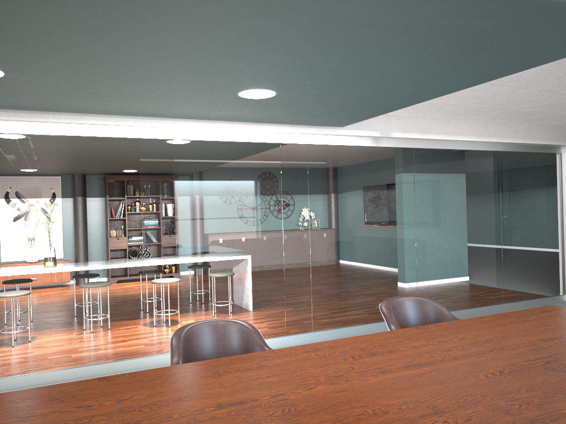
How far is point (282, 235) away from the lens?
4530 mm

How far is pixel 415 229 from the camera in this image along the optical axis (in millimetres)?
5192

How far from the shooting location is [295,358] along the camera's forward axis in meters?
1.81

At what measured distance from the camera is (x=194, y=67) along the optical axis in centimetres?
262

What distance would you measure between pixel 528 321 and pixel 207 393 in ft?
5.22

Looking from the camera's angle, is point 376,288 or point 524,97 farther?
point 376,288

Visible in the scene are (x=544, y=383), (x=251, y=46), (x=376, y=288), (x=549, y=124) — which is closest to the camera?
(x=544, y=383)

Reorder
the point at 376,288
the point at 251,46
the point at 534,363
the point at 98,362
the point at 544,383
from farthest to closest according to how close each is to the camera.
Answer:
the point at 376,288, the point at 98,362, the point at 251,46, the point at 534,363, the point at 544,383

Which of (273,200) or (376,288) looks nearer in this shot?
(273,200)

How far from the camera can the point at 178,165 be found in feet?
13.5

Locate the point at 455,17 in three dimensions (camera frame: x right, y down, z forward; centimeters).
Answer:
(71, -80, 202)

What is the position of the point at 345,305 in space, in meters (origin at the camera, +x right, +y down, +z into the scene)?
(0.62, 0.92, 4.82)

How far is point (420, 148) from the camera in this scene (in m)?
5.23

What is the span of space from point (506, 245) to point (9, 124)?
17.1 feet

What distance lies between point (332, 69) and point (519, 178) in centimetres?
405

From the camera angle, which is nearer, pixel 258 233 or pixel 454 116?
pixel 258 233

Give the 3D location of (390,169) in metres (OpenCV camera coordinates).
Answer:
(1.11, -0.44, 5.06)

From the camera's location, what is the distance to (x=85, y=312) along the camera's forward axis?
640 centimetres

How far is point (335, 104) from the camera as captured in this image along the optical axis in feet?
11.9

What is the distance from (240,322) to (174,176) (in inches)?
84.9

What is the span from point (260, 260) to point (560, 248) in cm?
408

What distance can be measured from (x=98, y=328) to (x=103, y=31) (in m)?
4.19

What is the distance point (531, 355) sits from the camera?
1.76 meters
